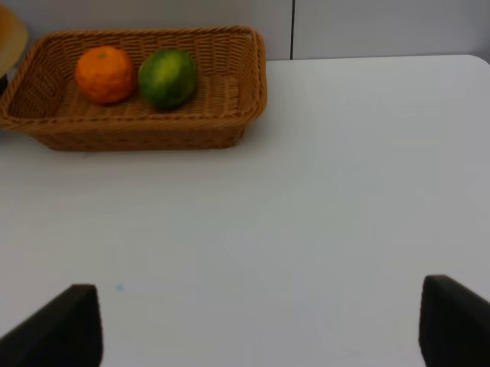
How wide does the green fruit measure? 7.1 centimetres
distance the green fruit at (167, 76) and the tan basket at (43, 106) 15.9 centimetres
